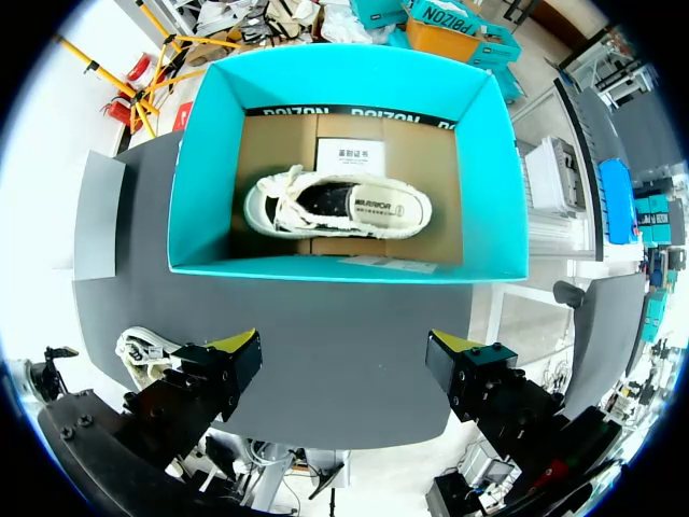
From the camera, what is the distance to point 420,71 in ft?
0.728

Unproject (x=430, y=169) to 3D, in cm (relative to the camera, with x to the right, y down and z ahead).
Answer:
(14.4, -14.3, 34.3)

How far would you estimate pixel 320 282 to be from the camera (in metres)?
0.351

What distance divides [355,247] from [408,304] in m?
0.126

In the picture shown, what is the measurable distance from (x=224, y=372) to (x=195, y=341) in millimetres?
395

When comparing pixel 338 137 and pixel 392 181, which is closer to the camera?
pixel 392 181

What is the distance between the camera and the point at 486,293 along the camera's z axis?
0.483 meters

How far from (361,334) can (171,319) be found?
0.378 metres

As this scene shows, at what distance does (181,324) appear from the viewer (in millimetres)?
350

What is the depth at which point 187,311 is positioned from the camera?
350mm

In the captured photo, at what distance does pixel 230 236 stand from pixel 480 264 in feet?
1.290

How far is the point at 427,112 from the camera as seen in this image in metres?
0.306

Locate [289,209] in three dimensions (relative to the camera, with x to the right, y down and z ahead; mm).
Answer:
(-66, -54, 263)

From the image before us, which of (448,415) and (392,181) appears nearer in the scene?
(392,181)

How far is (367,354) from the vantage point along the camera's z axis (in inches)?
13.91

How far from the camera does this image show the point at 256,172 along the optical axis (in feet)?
1.123

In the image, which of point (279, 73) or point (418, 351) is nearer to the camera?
point (279, 73)

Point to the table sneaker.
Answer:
[145, 350]
